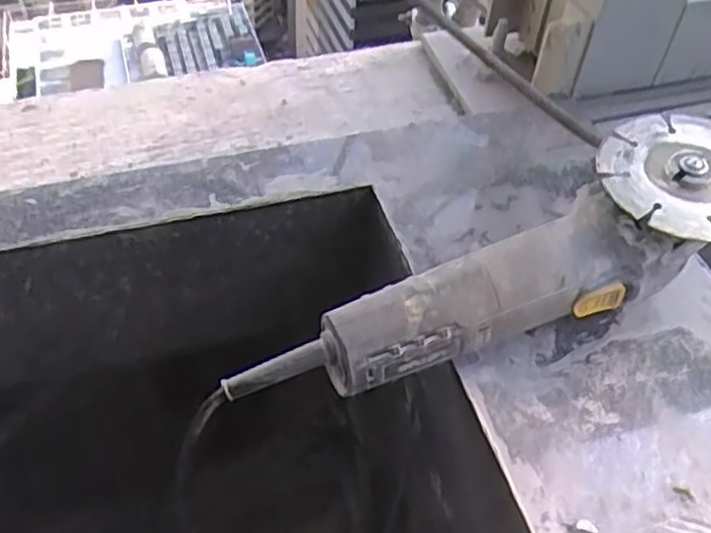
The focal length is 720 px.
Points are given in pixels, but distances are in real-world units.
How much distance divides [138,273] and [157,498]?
2.135ft

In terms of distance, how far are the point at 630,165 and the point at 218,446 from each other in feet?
2.449

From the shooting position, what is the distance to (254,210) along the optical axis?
545 mm

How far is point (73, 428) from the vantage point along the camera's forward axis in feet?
2.738

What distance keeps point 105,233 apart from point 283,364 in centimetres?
19.2

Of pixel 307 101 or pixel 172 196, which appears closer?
pixel 172 196

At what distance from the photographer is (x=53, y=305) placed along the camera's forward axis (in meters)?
0.553

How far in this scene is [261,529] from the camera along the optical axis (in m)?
1.254

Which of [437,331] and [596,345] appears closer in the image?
[437,331]

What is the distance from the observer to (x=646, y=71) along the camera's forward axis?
0.640 metres

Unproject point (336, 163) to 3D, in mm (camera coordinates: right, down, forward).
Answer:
(-15, -82, 575)

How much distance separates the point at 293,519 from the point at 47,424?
0.584 m

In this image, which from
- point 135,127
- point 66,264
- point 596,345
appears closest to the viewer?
point 596,345

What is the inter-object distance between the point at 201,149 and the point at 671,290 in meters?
0.375

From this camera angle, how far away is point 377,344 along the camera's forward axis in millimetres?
404

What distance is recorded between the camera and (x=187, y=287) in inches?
22.89

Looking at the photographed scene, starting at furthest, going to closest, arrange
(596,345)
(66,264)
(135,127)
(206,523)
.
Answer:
(206,523) → (135,127) → (66,264) → (596,345)

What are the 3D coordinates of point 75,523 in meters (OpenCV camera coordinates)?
(-0.383, 0.351, 0.977)

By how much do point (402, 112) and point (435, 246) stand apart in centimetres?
17.5

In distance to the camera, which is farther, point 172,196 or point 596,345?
point 172,196

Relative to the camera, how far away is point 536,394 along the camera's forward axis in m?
0.443

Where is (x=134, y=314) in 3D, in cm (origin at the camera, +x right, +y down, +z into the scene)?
(-18.1, 3.9, 58.7)

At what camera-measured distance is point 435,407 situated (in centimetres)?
53.2
